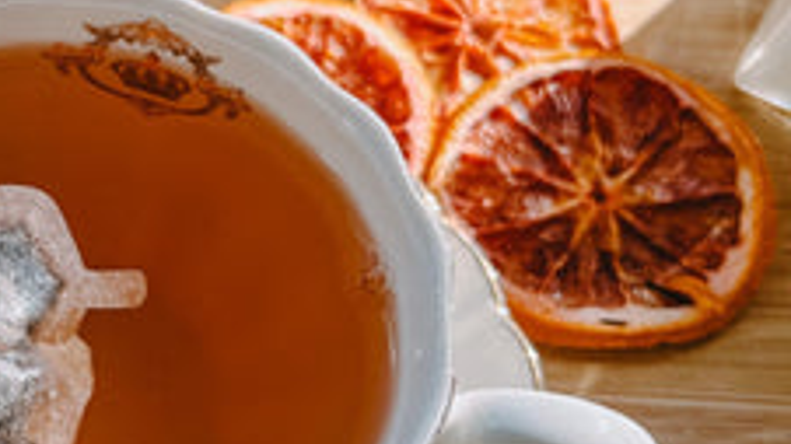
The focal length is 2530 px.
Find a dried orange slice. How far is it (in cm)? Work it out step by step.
Pixel: (610, 201)
Opposite edges: (449, 124), (761, 274)
Size in the image = sqrt((761 - 449)^2 + (274 - 124)^2) = 346 px
Physical size ≈ 5.2 cm
Depth = focal length * physical size / size in the image = 2530 * 5.2 / 346 = 38.0 cm
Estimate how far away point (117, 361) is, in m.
0.34
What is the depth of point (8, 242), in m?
0.34
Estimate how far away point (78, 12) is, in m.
0.33
